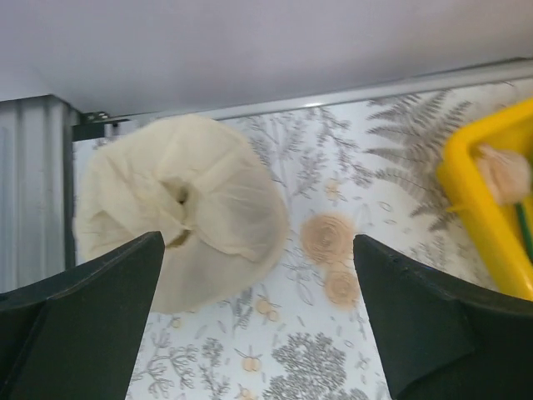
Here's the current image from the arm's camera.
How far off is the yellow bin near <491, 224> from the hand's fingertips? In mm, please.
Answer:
Close to 163 mm.
